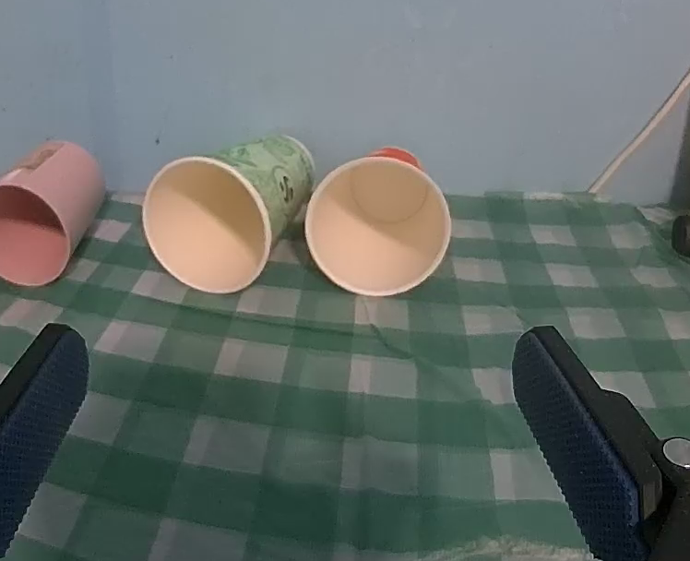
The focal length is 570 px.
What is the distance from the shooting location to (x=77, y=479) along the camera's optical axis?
224mm

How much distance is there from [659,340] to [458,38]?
0.267m

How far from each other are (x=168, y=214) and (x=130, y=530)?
20.9cm

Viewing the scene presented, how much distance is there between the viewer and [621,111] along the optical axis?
444 millimetres

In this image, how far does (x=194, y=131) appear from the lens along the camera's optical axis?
439mm

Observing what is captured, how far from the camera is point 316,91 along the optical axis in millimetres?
426

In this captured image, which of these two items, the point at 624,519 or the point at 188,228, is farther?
the point at 188,228

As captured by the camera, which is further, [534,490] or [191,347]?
[191,347]

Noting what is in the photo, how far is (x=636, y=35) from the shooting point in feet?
1.336

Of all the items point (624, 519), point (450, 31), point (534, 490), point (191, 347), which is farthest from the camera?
point (450, 31)

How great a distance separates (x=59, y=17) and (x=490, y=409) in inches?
16.40

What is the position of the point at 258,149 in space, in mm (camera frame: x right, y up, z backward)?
(-57, 86, -370)

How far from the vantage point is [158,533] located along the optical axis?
0.683 ft

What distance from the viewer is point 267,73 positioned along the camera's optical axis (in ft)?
1.364

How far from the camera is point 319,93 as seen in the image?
1.400 ft

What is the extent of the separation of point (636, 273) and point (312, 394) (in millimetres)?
262

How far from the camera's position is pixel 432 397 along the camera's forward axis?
289mm

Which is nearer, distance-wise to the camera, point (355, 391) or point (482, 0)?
point (355, 391)

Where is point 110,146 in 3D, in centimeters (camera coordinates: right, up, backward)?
(-19.7, 10.9, -44.1)

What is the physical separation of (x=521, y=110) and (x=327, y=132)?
0.163 m

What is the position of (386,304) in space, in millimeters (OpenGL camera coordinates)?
(26, -15, -357)

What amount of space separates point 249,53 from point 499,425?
0.318 m

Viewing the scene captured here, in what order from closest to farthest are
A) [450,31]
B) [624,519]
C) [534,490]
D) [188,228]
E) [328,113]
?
[624,519], [534,490], [188,228], [450,31], [328,113]
